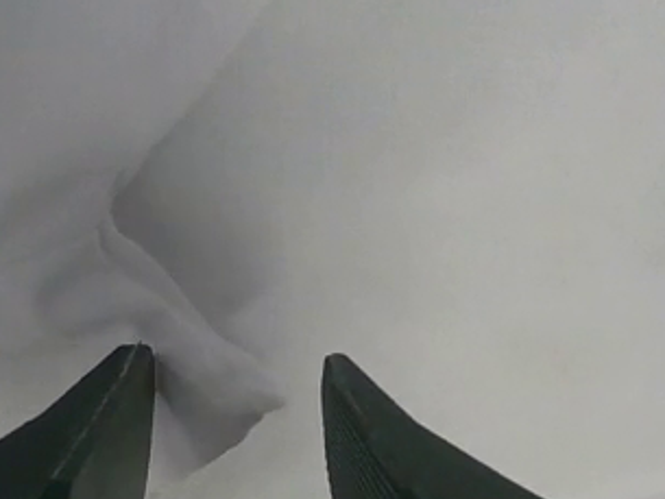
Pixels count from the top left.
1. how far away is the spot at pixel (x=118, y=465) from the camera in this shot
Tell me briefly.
The depth is 11.2 centimetres.
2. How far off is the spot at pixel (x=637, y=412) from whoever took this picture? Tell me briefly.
Around 22.1 centimetres.
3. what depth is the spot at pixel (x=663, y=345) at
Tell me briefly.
I'd say 21.0 centimetres.
